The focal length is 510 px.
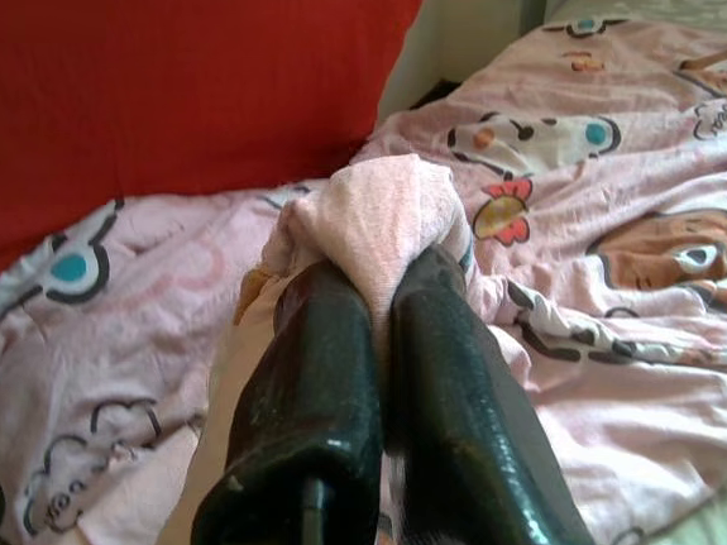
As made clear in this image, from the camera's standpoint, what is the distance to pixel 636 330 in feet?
1.346

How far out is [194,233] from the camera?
46.4 centimetres

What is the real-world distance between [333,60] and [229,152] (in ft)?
0.496

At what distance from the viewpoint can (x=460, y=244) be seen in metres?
0.107

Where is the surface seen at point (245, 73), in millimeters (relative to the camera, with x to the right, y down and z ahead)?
(-110, -184, 456)

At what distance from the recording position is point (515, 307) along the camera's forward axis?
16.84 inches

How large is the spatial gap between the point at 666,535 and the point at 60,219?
0.520 meters

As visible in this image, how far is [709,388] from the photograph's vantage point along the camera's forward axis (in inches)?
14.97

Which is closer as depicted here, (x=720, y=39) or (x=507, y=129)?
(x=507, y=129)

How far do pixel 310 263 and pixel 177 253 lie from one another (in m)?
0.383

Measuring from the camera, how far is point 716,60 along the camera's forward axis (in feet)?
2.559

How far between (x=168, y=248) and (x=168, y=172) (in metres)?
0.087

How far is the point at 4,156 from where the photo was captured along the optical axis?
335 mm

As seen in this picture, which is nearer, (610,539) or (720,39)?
(610,539)

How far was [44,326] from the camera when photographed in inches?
14.78

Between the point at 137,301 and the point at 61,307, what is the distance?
5.6 cm

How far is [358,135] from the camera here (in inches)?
28.31

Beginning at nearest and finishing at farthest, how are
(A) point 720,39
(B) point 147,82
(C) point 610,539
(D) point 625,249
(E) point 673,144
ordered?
(C) point 610,539, (B) point 147,82, (D) point 625,249, (E) point 673,144, (A) point 720,39

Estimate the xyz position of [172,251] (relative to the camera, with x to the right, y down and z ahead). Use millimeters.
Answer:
(-171, -19, 441)

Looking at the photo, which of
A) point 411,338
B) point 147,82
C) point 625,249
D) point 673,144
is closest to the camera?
point 411,338

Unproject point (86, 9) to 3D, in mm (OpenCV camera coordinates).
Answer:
(-174, -165, 304)

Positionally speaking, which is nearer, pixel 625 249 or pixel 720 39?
pixel 625 249

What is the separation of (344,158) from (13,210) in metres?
0.443
